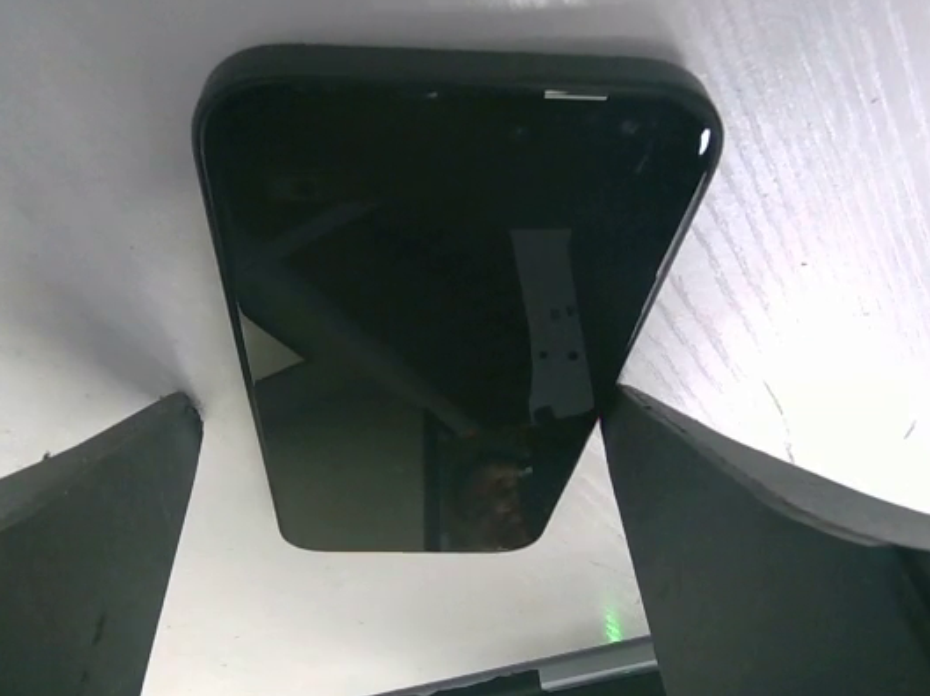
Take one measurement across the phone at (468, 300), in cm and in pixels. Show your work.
Real size ≈ 7.1 cm
Opposite edges: (227, 296), (649, 304)
Apparent size = sqrt((649 - 227)^2 + (304 - 296)^2) = 422 px
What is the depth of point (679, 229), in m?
0.10
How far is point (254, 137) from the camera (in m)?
0.09
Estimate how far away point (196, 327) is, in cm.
13.0
